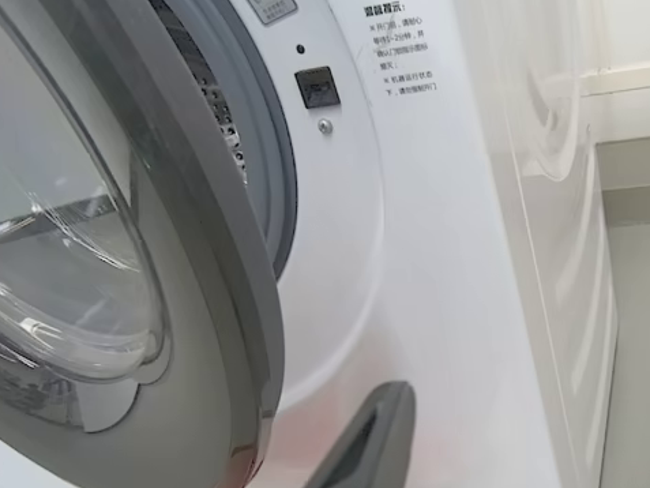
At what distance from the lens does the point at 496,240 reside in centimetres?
41.6

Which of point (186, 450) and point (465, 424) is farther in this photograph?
point (465, 424)

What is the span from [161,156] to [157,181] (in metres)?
0.011

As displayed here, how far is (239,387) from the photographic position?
36.8cm

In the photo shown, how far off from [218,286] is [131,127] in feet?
0.247

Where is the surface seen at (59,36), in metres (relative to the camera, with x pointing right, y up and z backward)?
(-0.095, 0.075, -0.300)

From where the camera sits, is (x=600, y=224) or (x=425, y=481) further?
(x=600, y=224)

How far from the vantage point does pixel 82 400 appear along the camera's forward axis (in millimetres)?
553

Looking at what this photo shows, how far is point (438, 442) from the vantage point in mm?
518

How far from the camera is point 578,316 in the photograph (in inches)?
24.31

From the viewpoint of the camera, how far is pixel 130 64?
0.980 ft

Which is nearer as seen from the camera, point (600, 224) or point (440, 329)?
point (440, 329)

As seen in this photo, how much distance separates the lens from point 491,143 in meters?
0.401

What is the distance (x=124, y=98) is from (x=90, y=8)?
0.032 meters

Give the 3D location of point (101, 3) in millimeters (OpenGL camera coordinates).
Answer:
(-78, 87, -295)

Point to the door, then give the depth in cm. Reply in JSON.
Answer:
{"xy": [199, 254], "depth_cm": 32.4}

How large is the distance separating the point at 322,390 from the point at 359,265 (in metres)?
0.116

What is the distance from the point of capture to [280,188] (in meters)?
0.487
